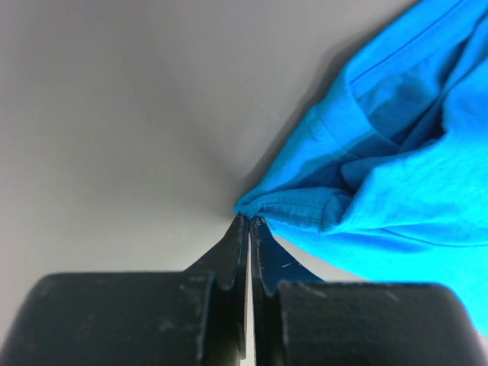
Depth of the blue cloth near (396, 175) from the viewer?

Close to 14.0cm.

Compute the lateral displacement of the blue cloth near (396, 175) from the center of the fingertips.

About 6.9cm to the right.

